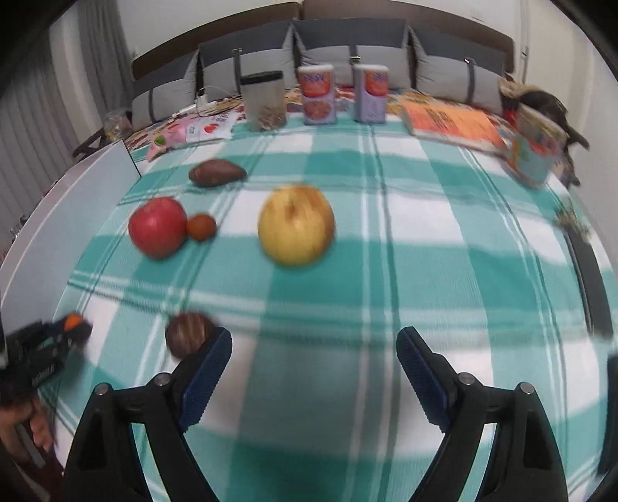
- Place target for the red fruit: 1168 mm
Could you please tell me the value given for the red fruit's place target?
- The place target for the red fruit is 1168 mm.
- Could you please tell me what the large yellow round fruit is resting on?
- The green and white checked cloth.
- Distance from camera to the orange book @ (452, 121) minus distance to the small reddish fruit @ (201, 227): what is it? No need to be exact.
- Approximately 123mm.
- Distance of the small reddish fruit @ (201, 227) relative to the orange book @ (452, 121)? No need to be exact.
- Approximately 467mm.
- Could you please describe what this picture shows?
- A gripper's two dark jaws reach over a table with a green and white checked cloth, where several fruit-like items lie, with containers and grey cushions behind them.
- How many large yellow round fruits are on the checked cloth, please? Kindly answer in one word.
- One
